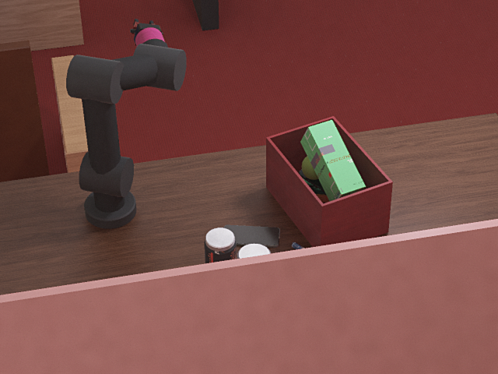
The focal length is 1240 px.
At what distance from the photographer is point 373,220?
3.132 metres

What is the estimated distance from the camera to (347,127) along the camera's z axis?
4.746 m

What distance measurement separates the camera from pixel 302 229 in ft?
10.425

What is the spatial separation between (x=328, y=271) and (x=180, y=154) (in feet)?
7.347

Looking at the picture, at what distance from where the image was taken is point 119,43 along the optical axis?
5190 millimetres

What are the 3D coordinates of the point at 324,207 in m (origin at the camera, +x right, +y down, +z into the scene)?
(0.183, 0.050, 3.017)

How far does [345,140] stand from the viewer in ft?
10.645

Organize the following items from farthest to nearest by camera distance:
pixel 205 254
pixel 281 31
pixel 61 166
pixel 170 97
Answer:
pixel 281 31
pixel 170 97
pixel 61 166
pixel 205 254

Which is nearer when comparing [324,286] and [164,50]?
[324,286]

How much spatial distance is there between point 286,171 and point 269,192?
17.0 centimetres

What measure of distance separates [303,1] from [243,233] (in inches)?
96.15

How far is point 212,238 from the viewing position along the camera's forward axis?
2.999m

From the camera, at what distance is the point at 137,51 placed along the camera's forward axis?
3.065 m

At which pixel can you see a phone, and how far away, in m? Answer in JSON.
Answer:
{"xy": [255, 235], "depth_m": 3.171}

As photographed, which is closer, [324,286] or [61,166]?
[324,286]

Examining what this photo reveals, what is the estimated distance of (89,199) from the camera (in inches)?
127.61

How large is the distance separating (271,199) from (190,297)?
2.987 feet

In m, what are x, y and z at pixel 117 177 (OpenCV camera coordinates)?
(-0.329, -0.024, 3.111)
